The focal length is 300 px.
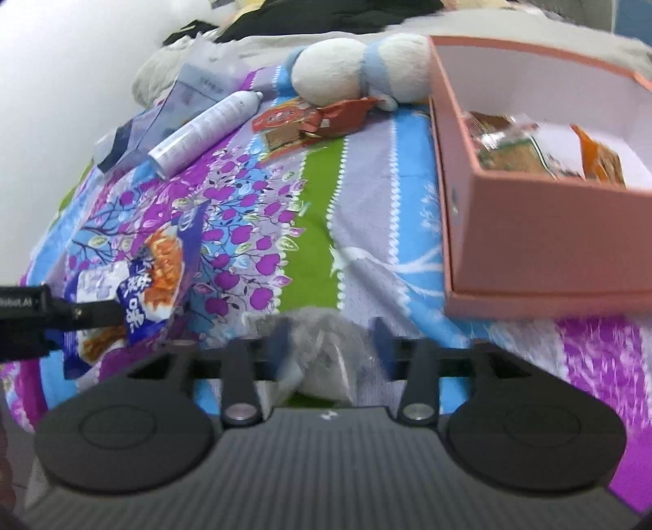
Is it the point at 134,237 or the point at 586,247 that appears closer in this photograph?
the point at 586,247

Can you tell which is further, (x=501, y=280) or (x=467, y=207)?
(x=501, y=280)

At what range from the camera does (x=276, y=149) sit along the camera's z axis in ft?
1.282

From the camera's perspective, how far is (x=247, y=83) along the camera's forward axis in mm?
493

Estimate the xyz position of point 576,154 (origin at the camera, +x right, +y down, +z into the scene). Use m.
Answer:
(0.315, -0.124, 0.279)

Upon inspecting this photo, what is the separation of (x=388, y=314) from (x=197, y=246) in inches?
5.39

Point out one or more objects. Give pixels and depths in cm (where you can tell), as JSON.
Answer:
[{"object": "clear plastic packet", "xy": [326, 347]}, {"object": "pink box", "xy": [530, 228], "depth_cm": 12.1}]

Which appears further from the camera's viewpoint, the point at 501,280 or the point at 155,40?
the point at 155,40

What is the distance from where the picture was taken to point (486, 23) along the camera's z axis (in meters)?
0.525

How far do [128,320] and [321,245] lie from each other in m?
0.169

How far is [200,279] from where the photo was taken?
9.57 inches

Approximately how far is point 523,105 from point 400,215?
27.1 centimetres

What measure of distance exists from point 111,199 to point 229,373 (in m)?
0.466

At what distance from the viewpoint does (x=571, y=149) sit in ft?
0.937

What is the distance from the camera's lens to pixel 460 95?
0.343m

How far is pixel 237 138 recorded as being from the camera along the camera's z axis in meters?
0.440

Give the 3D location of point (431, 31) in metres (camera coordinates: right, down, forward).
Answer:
(0.222, -0.485, 0.511)

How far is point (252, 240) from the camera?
0.284 m
